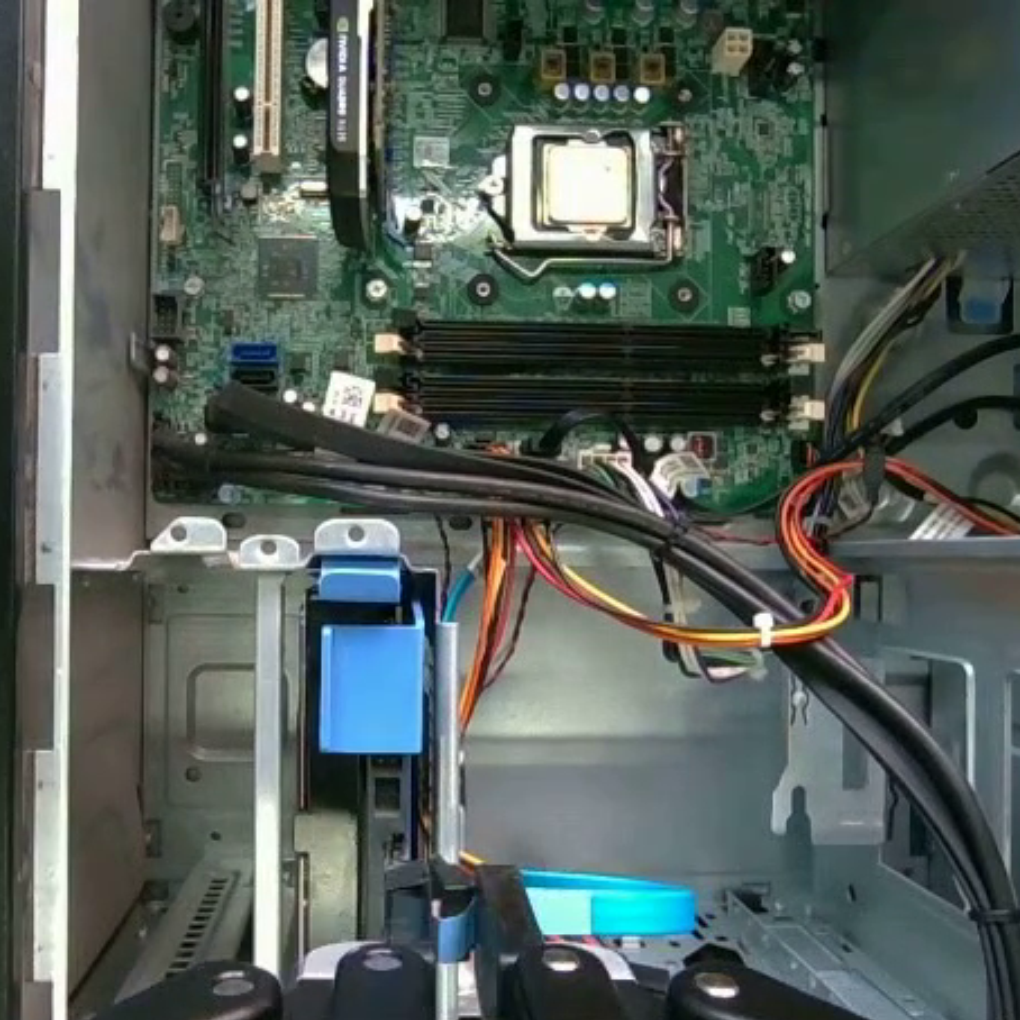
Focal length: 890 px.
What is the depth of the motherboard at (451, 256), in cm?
33.0
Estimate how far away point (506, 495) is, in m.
0.258
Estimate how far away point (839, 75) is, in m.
0.331
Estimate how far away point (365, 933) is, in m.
0.187
